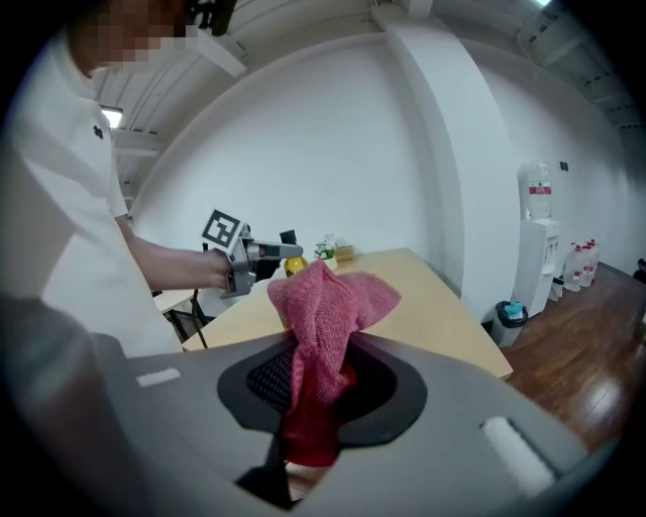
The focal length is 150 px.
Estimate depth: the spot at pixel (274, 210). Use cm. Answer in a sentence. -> In this image, the depth of the spot at pixel (274, 210) is roughly 121.9 centimeters.
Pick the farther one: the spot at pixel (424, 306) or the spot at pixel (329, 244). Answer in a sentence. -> Between the spot at pixel (424, 306) and the spot at pixel (329, 244), the more distant from the lens is the spot at pixel (329, 244).
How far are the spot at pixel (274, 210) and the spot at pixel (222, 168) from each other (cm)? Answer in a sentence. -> distance from the spot at pixel (274, 210) to the spot at pixel (222, 168) is roughly 75.3 centimeters
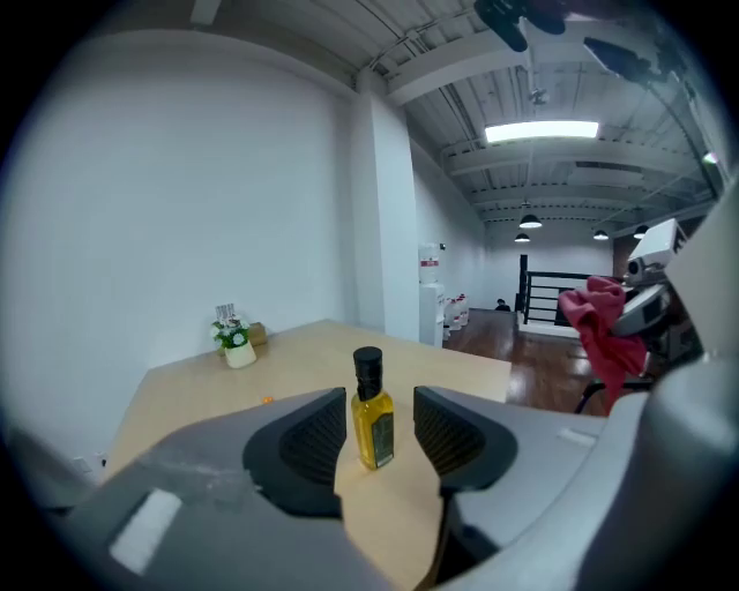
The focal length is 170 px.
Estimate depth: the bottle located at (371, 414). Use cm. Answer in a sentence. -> In this image, the depth of the bottle located at (371, 414) is roughly 14.3 centimeters.
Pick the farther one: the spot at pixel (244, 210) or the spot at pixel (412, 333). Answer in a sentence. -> Between the spot at pixel (244, 210) and the spot at pixel (412, 333), the more distant from the lens is the spot at pixel (412, 333).
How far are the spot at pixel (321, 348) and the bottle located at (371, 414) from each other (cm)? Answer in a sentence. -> distance from the spot at pixel (321, 348) to the bottle located at (371, 414) is roughly 57.4 centimeters
